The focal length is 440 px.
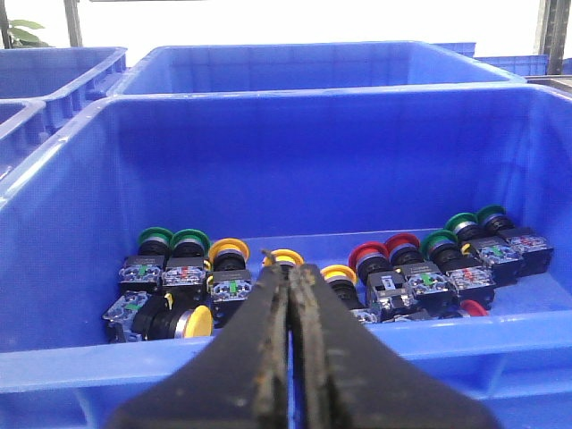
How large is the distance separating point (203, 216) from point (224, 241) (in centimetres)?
5.7

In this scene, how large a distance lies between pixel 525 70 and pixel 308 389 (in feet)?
7.00

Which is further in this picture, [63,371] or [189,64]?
[189,64]

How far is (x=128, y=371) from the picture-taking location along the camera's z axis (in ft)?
0.45

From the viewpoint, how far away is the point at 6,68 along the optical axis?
0.66m

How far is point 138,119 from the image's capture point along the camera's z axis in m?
0.40

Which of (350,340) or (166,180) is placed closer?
(350,340)

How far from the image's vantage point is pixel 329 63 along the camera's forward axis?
0.72 metres

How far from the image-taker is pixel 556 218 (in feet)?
1.33

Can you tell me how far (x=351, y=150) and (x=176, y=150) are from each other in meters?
0.17

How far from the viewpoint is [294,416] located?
12.6 cm

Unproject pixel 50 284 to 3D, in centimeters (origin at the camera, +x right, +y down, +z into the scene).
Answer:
(-14.1, 5.4, 26.3)

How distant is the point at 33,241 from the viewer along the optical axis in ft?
0.81

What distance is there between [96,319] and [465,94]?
37.8cm

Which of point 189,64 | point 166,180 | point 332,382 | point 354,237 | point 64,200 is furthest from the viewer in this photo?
point 189,64

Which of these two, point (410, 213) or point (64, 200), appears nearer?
point (64, 200)

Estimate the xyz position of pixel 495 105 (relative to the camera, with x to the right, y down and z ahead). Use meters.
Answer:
(0.204, -0.087, 0.433)

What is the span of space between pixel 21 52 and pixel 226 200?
451 mm

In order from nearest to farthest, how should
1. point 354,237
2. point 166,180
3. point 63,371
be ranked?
point 63,371 → point 166,180 → point 354,237

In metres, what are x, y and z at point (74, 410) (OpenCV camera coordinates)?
(-0.068, 0.069, 0.141)

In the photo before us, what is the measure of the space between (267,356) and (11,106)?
0.41 meters

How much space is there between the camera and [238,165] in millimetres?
434

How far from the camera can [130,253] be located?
0.41m
